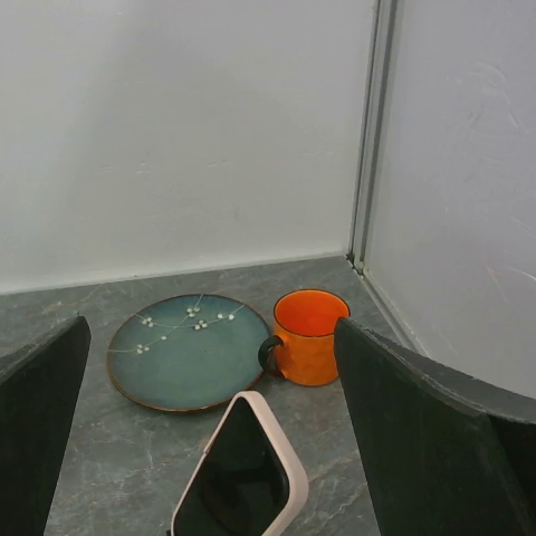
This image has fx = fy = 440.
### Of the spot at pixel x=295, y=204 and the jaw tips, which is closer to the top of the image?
The spot at pixel x=295, y=204 is nearer the top of the image than the jaw tips.

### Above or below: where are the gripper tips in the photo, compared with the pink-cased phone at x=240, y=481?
The gripper tips appear above the pink-cased phone at x=240, y=481 in the photo.

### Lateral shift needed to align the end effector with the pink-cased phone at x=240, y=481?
From here, 16 mm right.

